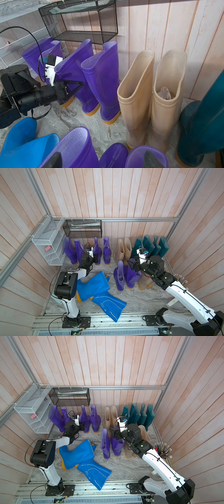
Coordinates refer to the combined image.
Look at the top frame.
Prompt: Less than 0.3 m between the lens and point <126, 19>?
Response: nope

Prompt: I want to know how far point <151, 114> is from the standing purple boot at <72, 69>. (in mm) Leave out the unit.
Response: 263

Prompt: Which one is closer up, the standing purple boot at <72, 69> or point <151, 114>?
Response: point <151, 114>

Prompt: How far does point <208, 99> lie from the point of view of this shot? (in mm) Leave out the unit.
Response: 305

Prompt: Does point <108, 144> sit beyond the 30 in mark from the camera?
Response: nope

